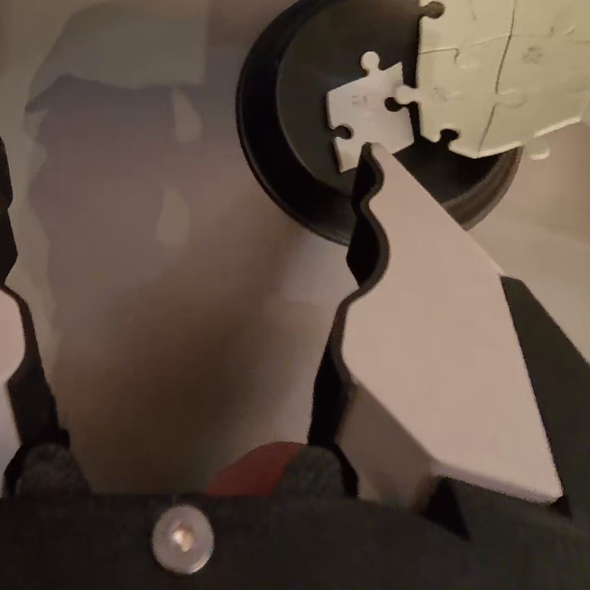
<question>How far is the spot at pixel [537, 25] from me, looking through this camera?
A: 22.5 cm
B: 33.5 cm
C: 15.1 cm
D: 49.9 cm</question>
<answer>C: 15.1 cm</answer>
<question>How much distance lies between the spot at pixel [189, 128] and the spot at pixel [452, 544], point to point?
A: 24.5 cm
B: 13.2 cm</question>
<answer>B: 13.2 cm</answer>
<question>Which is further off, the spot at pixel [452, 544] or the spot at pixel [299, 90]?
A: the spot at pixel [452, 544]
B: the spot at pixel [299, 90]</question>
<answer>B: the spot at pixel [299, 90]</answer>
